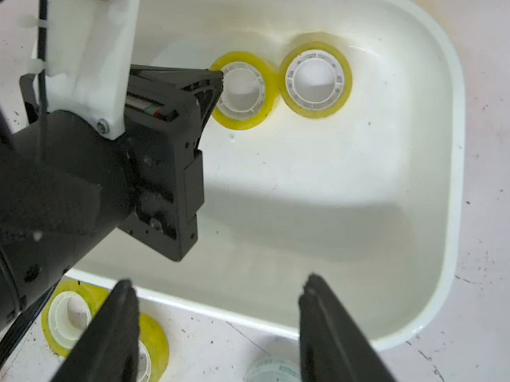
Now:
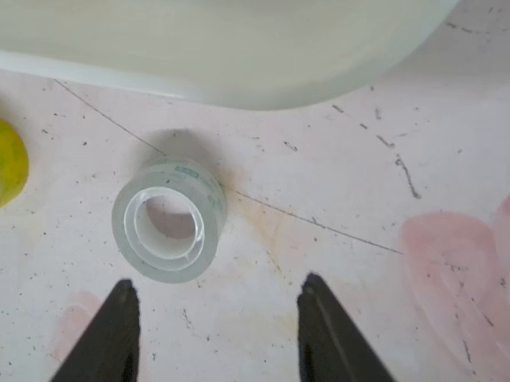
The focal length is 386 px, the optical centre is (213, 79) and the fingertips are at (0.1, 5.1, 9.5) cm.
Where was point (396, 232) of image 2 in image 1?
out of view
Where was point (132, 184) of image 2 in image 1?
[251, 380]
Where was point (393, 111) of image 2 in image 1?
[427, 334]
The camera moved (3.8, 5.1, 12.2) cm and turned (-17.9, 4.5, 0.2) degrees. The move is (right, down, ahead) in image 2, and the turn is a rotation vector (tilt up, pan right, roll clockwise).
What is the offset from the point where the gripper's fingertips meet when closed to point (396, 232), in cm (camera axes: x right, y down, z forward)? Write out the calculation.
Same point in image 1: out of view, so can't triangulate
Depth ≈ 16.2 cm
Right of the camera ≈ 7.7 cm
Down from the camera ≈ 6.0 cm
From the fingertips = (right, down, depth) - fingertips = (7.7, 6.0, 16.2) - (0.1, 5.1, 9.5) = (7.6, 0.9, 6.7) cm
Between the fingers? no
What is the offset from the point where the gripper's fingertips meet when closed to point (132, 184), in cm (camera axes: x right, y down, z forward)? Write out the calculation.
Same point in image 1: (251, 380)
Lens distortion: small
With the camera's turn undone = (251, 380) rotated by (17.9, -4.5, -0.2) degrees = (217, 219)
Disparity in x = 217 - 132 = 85 px
Pixels from centre = 217 - 213 = 4 px
Depth = (focal length * move right - pixels from centre * move ahead) / disparity = (386 * 3.8 - 4 * 12.2) / 85 = (1466.8 - 48.8) / 85 = 1418 / 85 = 16.7 cm
Right of the camera ≈ -3.5 cm
Down from the camera ≈ 4.2 cm
From the fingertips = (right, down, depth) - fingertips = (-3.5, 4.2, 16.7) - (0.1, 5.1, 9.5) = (-3.6, -0.9, 7.2) cm
Between the fingers? no
